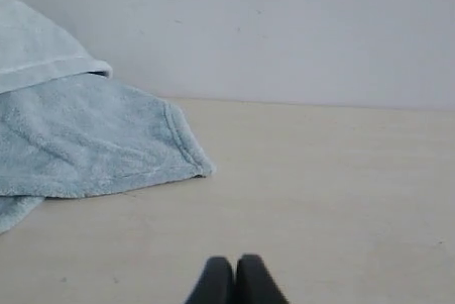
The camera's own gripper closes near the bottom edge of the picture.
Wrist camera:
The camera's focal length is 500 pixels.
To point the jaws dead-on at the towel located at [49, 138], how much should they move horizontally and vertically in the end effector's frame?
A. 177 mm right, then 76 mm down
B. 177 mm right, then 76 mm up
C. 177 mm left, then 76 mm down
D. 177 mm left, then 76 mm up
C.
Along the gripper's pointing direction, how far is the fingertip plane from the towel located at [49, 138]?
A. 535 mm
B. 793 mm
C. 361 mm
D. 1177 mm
C.
